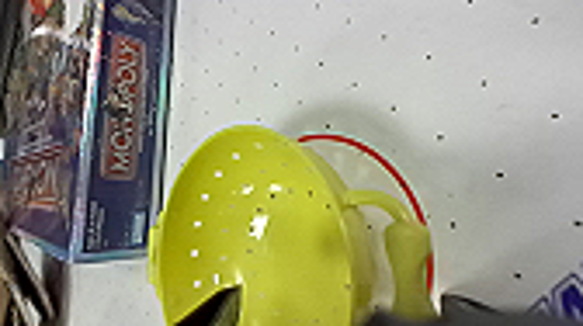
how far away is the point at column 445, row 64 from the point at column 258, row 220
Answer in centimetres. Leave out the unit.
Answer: 12.0
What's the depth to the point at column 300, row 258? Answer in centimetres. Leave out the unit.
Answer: 16.6
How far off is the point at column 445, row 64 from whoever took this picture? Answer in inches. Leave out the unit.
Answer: 5.1
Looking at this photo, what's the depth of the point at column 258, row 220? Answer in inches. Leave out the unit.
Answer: 6.9
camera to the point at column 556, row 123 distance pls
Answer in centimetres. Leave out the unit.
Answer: 10.4
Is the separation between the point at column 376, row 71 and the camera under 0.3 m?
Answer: Yes.
